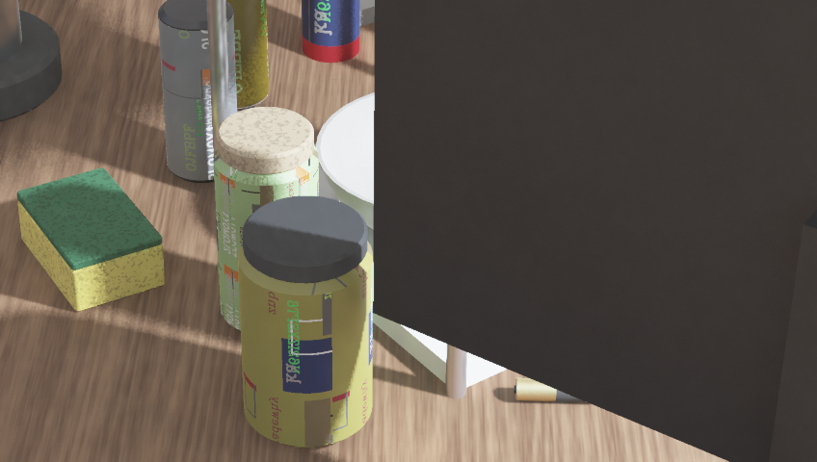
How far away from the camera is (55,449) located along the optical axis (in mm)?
1284

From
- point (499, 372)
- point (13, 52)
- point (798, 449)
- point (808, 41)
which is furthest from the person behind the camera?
point (13, 52)

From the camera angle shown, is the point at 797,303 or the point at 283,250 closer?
the point at 797,303

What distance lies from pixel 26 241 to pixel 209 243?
12.7 cm

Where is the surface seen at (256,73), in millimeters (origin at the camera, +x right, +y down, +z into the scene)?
(-116, -121, 1604)

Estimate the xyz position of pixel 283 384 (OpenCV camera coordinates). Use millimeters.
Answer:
(-75, 92, 1255)

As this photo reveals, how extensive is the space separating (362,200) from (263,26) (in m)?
0.259

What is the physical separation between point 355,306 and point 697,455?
234mm

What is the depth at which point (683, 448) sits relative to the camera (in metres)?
1.293

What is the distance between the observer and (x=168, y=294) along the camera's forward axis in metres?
1.419

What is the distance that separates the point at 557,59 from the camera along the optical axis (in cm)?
107.0

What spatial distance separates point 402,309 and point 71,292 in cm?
27.8

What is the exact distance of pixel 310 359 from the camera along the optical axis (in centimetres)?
124.2

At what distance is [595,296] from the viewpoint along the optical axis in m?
1.132

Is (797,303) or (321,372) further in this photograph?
(321,372)

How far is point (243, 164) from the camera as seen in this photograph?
1.303m

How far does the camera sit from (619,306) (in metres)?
1.126
